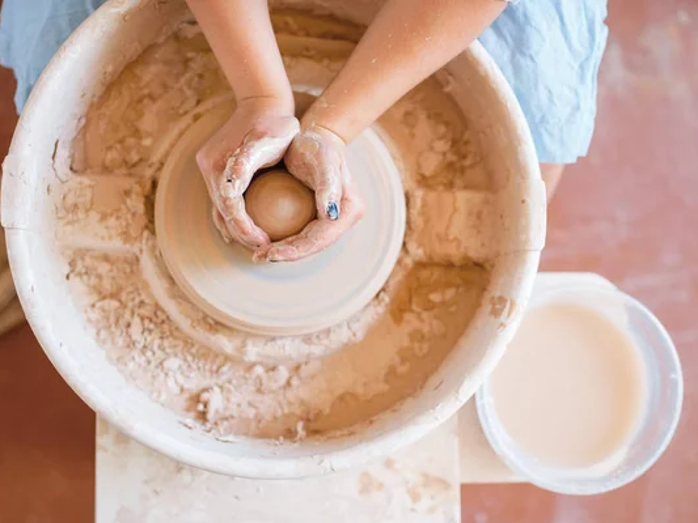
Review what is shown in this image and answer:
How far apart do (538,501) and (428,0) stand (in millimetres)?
1168

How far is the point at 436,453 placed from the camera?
3.22 feet

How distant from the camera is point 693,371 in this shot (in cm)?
159

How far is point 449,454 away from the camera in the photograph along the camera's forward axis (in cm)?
99

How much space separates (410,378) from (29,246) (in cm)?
55

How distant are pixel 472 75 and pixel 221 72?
0.38m

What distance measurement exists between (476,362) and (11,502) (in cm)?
112

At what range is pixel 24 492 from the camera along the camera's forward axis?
1.41 meters

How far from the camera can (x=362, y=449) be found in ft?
2.66

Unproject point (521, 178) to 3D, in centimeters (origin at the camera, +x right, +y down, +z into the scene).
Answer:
(23, -11, 87)

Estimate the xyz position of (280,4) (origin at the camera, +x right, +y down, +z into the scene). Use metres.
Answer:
(-0.10, -0.38, 0.98)

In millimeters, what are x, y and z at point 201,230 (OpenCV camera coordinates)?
(-209, -43, 932)

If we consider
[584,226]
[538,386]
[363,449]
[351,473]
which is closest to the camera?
[363,449]

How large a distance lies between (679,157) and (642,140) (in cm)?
10

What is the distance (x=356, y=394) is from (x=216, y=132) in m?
0.42

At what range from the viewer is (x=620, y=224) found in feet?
5.25

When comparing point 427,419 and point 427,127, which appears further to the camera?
point 427,127

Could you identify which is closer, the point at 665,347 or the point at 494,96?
the point at 494,96

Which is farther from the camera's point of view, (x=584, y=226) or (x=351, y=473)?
(x=584, y=226)

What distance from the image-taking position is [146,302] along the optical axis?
3.11 feet

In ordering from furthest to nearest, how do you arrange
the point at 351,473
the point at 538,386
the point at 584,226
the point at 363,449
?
1. the point at 584,226
2. the point at 538,386
3. the point at 351,473
4. the point at 363,449

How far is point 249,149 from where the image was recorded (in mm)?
754

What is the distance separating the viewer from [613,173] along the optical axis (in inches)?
63.4
